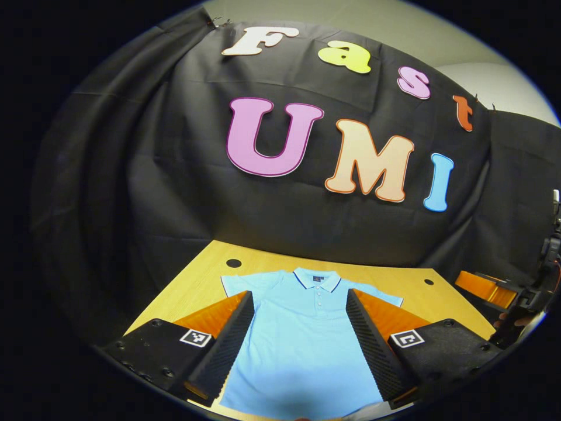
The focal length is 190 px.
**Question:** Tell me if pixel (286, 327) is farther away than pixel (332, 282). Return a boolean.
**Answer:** false

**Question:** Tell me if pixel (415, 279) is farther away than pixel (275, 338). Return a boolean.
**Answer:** true

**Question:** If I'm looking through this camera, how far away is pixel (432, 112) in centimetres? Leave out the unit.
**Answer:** 50.2

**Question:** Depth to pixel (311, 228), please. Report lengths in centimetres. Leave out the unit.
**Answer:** 66.7

